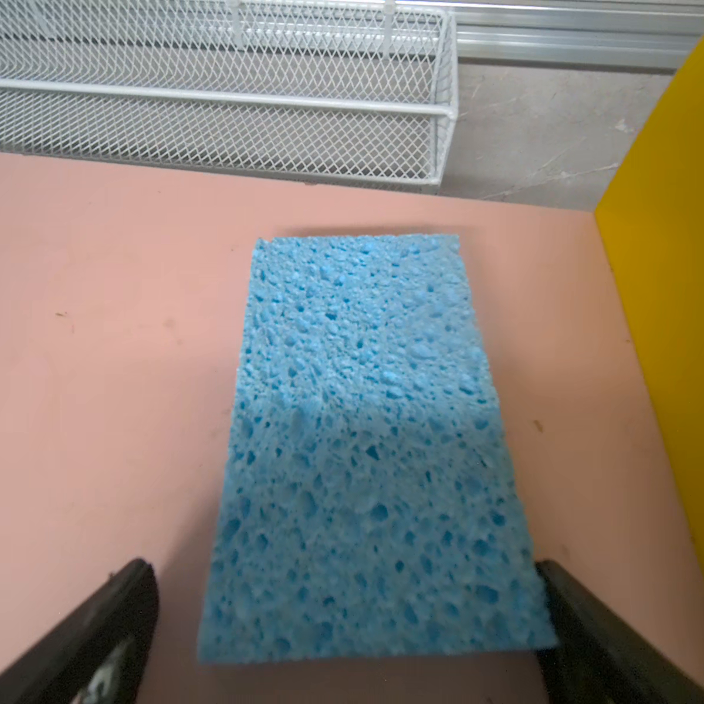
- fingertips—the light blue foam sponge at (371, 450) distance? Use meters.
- 0.029 meters.
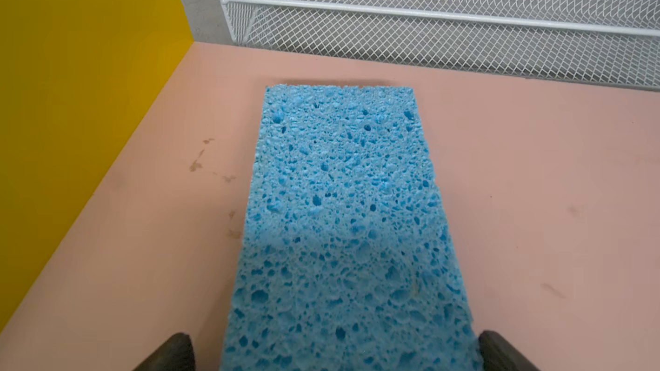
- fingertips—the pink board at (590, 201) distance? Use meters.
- 0.130 meters.
